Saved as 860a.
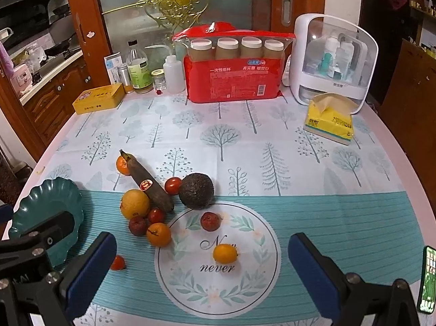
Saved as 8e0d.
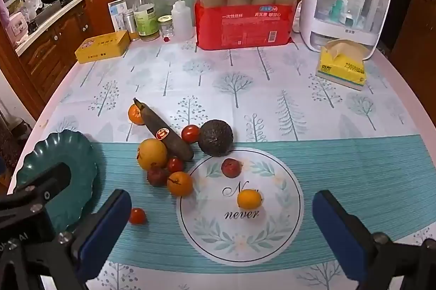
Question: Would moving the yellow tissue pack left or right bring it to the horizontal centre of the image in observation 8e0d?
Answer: right

